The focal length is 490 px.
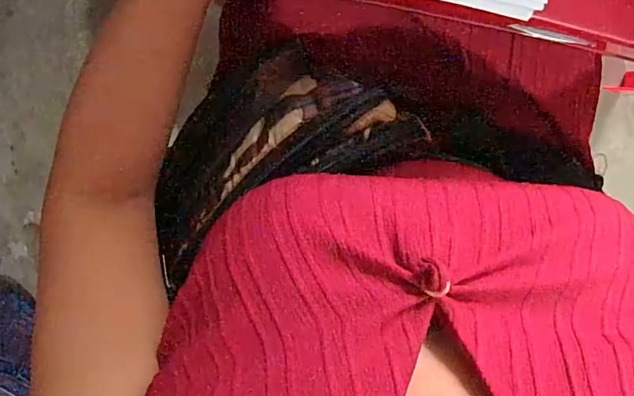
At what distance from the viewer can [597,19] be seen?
11.57 inches

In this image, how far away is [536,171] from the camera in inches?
14.97

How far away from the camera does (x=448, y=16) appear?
0.35 metres

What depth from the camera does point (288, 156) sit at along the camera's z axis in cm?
29.7

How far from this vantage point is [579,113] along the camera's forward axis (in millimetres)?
370

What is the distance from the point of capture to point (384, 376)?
6.43 inches

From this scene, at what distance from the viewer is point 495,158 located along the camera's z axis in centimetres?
37.2
